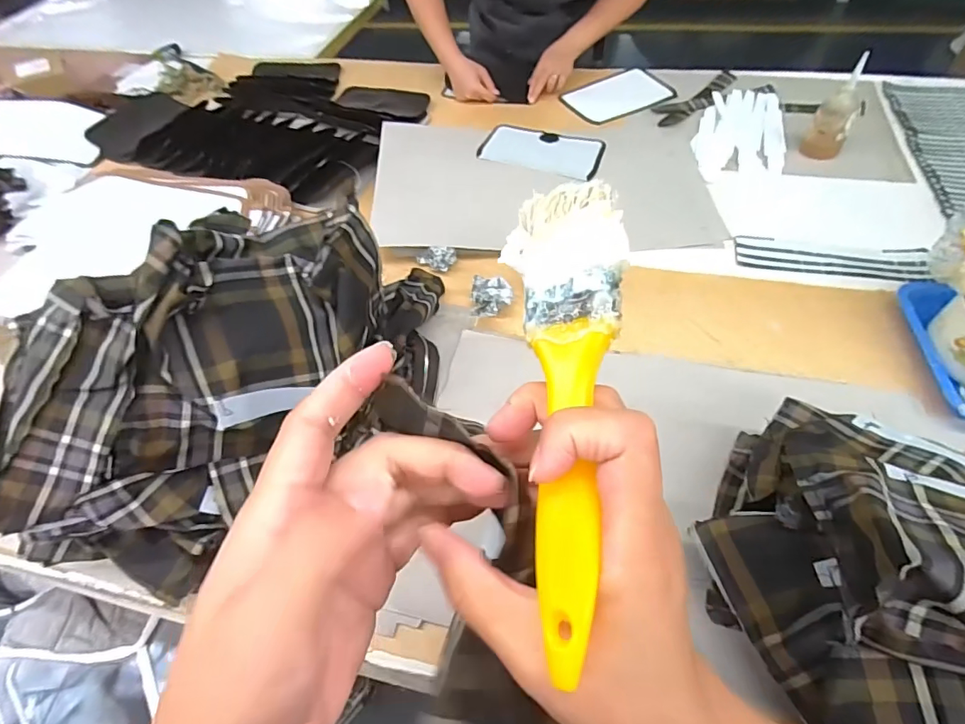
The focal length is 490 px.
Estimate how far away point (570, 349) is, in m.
0.165
